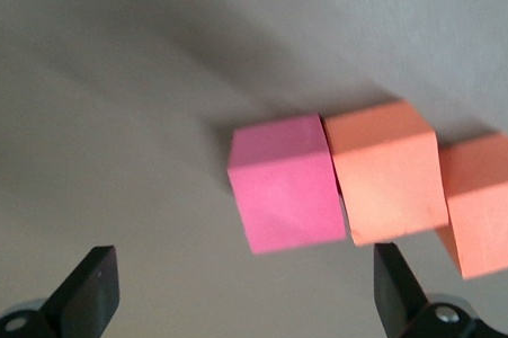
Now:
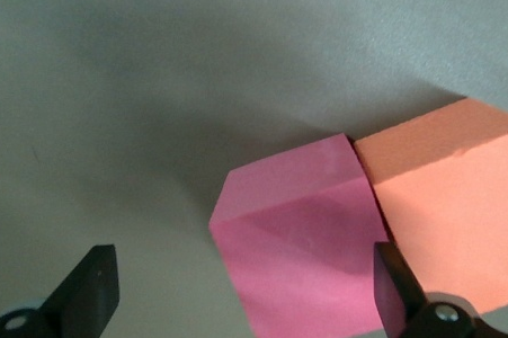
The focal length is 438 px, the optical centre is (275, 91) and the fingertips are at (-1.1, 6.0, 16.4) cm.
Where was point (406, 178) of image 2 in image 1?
[353, 154]
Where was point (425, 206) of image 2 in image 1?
[362, 173]
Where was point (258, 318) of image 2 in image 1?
[252, 230]
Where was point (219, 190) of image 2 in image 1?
[230, 144]
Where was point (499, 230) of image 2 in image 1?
[403, 191]
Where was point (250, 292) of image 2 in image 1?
[249, 214]
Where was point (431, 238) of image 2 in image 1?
[363, 192]
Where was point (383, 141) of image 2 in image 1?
[342, 124]
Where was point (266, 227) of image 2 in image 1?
[263, 175]
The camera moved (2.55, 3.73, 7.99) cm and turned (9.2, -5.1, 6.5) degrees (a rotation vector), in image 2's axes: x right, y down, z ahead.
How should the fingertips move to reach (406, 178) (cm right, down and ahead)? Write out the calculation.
Match in image 1: (353, 154)
Lens distortion: small
With the camera's turn undone = (353, 154) rotated by (-9.2, 5.1, -6.5) degrees = (409, 218)
Parallax in y = 218 − 178 = 40 px
Pixels from centre = 218 − 91 = 127 px
Depth = (focal length × move down − pixels from centre × move ahead) / parallax = (438 × 3.73 − 127 × 7.99) / 40 = (1633.74 − 1014.73) / 40 = 619.01 / 40 = 15.5 cm
Right of the camera = (x − centre x) × depth / focal length = (406 − 275) × 15.5 / 438 = 4.6 cm
Down from the camera = (y − centre y) × depth / focal length = (178 − 91) × 15.5 / 438 = 3.1 cm
From the fingertips = (right, down, depth) − fingertips = (4.6, 3.1, 15.5) − (-1.1, 6.0, 16.4) = (5.7, -2.9, -0.9) cm
Is that point where the fingertips would close? no
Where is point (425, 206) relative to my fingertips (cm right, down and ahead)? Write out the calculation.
Match in image 1: (362, 173)
Lens distortion: small
With the camera's turn undone = (362, 173) rotated by (-9.2, 5.1, -6.5) degrees = (422, 238)
Parallax in y = 238 − 206 = 32 px
Pixels from centre = 238 − 91 = 147 px
Depth = (focal length × move down − pixels from centre × move ahead) / parallax = (438 × 3.73 − 147 × 7.99) / 32 = (1633.74 − 1174.53) / 32 = 459.21 / 32 = 14.4 cm
Right of the camera = (x − centre x) × depth / focal length = (425 − 275) × 14.4 / 438 = 4.9 cm
Down from the camera = (y − centre y) × depth / focal length = (206 − 91) × 14.4 / 438 = 3.8 cm
From the fingertips = (right, down, depth) − fingertips = (4.9, 3.8, 14.4) − (-1.1, 6.0, 16.4) = (6.0, -2.2, -2.0) cm
Is that point where the fingertips would close? no
